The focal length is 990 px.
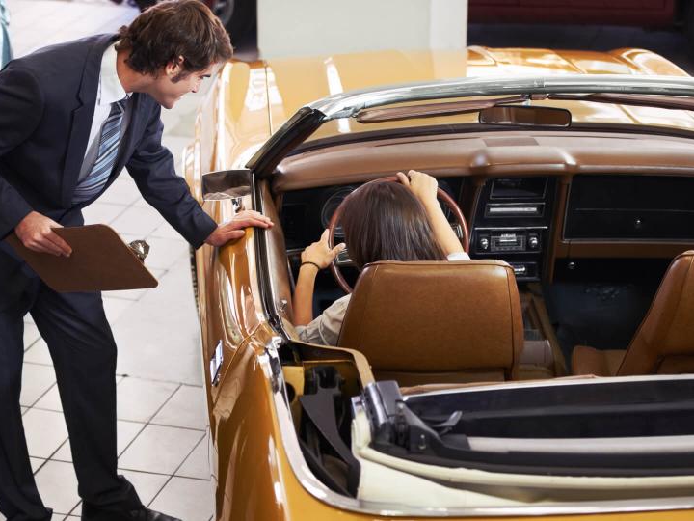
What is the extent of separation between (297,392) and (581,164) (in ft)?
5.34

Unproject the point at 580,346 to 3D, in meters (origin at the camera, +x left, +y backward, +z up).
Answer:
(-0.76, -3.20, -0.28)

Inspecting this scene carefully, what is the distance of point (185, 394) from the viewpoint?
3.74 meters

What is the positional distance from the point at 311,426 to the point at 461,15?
4.57 m

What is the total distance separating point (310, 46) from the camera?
240 inches

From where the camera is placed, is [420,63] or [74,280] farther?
[420,63]

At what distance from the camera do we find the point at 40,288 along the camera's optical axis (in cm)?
272

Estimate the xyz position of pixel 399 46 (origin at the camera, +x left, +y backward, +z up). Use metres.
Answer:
(-0.32, -6.09, 1.32)

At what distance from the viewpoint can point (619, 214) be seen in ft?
11.2

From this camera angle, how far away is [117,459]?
3.16 m

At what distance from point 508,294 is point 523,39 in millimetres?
5817

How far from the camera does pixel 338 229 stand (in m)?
3.26

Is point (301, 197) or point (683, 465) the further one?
point (301, 197)

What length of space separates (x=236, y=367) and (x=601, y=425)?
84 cm

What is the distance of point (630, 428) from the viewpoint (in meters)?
1.81

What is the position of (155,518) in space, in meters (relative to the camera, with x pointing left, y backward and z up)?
(0.59, -3.04, -0.79)

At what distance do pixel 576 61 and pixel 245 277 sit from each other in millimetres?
2062

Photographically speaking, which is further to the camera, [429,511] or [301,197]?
[301,197]

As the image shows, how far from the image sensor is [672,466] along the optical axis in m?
1.67

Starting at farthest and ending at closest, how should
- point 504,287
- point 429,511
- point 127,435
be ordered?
1. point 127,435
2. point 504,287
3. point 429,511

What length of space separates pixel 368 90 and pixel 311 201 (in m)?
0.65

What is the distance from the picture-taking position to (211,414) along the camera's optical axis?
7.93 feet

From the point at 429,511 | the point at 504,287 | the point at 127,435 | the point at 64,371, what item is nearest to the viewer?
the point at 429,511
